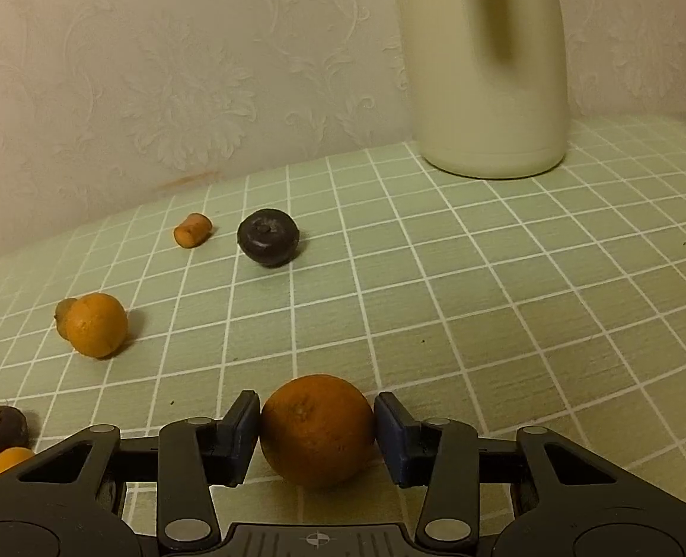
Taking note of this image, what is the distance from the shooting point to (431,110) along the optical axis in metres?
0.322

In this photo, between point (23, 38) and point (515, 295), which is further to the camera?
point (23, 38)

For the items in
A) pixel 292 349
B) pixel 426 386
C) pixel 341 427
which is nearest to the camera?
pixel 341 427

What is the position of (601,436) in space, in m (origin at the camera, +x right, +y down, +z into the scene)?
(0.105, 0.062, 0.148)

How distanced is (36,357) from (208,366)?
0.147 metres

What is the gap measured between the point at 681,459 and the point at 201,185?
0.455 m

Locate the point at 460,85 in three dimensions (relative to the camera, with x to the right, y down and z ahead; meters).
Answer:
(0.085, -0.137, 0.286)

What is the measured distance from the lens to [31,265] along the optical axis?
14.46 inches

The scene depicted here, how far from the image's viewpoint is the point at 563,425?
0.516ft

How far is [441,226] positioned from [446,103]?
0.098 meters

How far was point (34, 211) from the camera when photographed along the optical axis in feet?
1.388

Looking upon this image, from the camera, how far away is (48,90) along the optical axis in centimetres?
35.2

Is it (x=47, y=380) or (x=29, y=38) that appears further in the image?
(x=29, y=38)

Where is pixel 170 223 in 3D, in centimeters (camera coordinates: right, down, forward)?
(-15.0, -4.9, 36.5)

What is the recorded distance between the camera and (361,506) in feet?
0.486

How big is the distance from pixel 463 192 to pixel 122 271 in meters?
0.269

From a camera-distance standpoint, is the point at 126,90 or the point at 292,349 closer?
the point at 292,349

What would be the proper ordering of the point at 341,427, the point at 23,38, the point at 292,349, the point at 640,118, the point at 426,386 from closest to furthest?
the point at 341,427 → the point at 426,386 → the point at 292,349 → the point at 23,38 → the point at 640,118

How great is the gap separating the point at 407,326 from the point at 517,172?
0.576 ft

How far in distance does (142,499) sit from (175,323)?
12.0 cm

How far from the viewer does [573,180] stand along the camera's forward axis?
308mm

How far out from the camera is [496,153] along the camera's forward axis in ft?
1.013

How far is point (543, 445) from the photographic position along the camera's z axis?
0.081 metres
